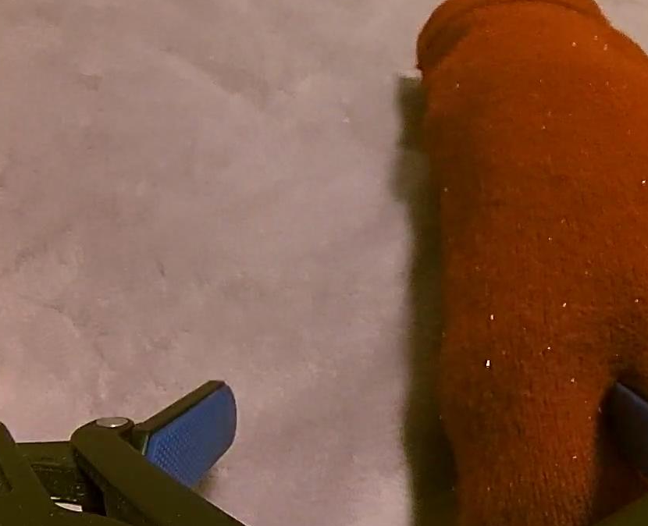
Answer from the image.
### Is distance camera to the spot at pixel (x=181, y=313) smaller than 300 mm? (Y/N)
Y.

### how far between the spot at pixel (x=261, y=453) and the spot at pixel (x=67, y=500)
Use millimeters. Just the number.
97

### Does the camera see the spot at pixel (x=67, y=500) at a greater distance than the spot at pixel (x=633, y=96)? (Y/N)
N.

### Measure the spot at pixel (x=633, y=96) to the spot at pixel (x=307, y=470), straight line. Use millimeters. Just the number.
173

### Depth-wise, the spot at pixel (x=307, y=470) or the spot at pixel (x=101, y=184): which comes first?
spot at pixel (x=307, y=470)

### Camera distance of the spot at pixel (x=175, y=329)? Use millimeters. Just the number.
206

### What distance is there between the spot at pixel (x=181, y=313) and the spot at pixel (x=101, y=184)? Use millimeters. Just the number.
75

### How far is the spot at pixel (x=261, y=453) from me, looking through this camera? Use millimeters. Just the number.
183

